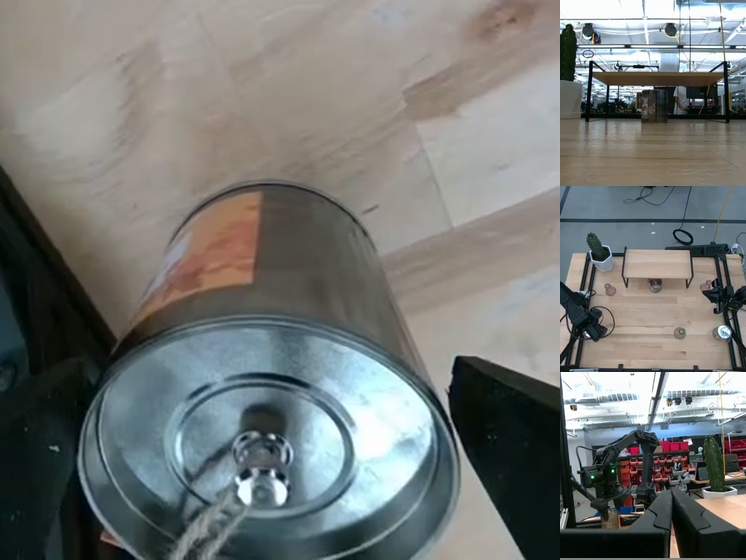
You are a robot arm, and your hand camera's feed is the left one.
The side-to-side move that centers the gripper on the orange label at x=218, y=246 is 9 mm to the left.
